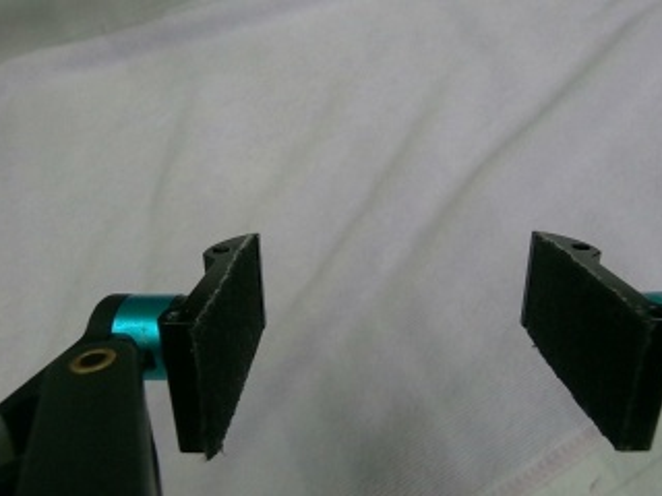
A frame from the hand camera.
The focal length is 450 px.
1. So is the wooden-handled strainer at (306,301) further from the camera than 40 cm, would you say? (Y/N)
I can't find the wooden-handled strainer in this picture.
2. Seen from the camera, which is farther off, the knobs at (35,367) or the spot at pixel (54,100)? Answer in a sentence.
I can't spot any knobs.
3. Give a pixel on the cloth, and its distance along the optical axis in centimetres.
(406,133), 21.4 cm
